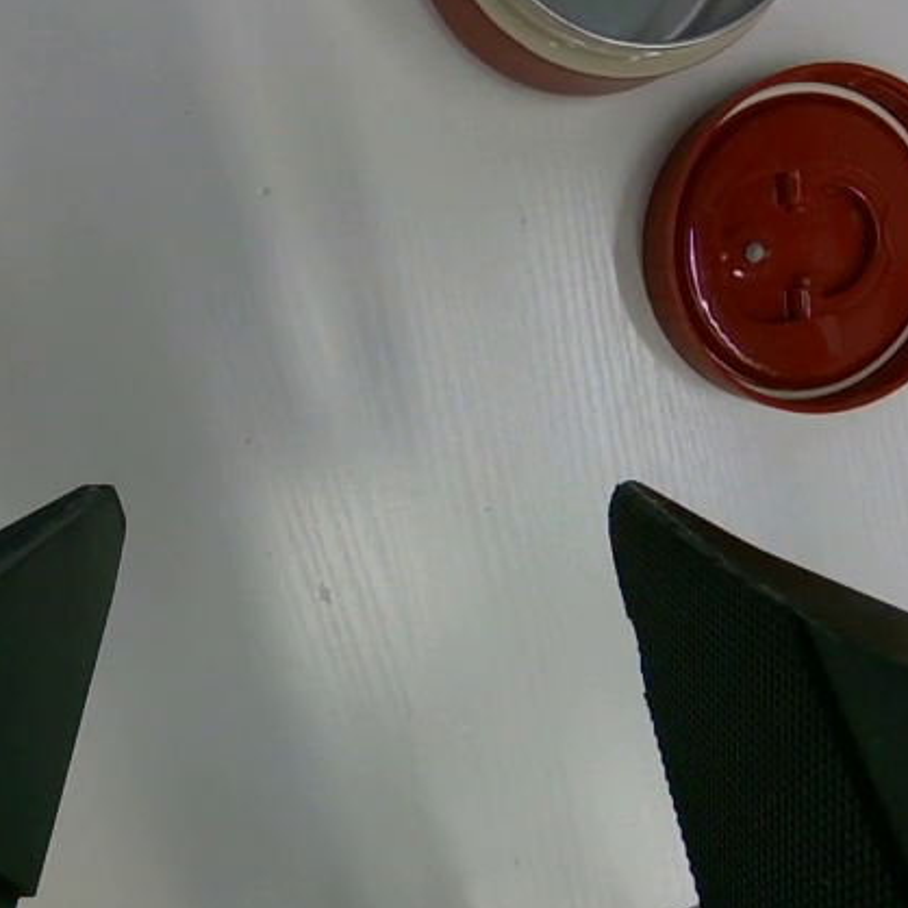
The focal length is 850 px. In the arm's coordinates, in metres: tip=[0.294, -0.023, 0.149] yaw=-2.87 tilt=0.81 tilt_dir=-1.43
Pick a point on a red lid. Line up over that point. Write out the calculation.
Red lid: pixel (815, 220)
Going straight down, the gripper lands at: (306, 429)
Gap right in the image ≈ 0.177 m
Gap up in the image ≈ 0.070 m
Image right, in the arm's axes = (cos(yaw), sin(yaw)) = (cos(-2.87), sin(-2.87)) = (-0.963, -0.268)
Image up, in the arm's axes = (-sin(yaw), cos(yaw)) = (0.268, -0.963)
Move = gap right × image right + gap up × image up = 0.177 × (-0.963, -0.268) + 0.070 × (0.268, -0.963) = (-0.152, -0.115) m
Goal = tip + move = (0.294, -0.023) + (-0.152, -0.115) = (0.142, -0.138) m
Length of the move = √((-0.152)² + (-0.115)²) = 0.191 m
Lined up before the move (within 0.02 m)? 0.191 ≥ 0.02, so no
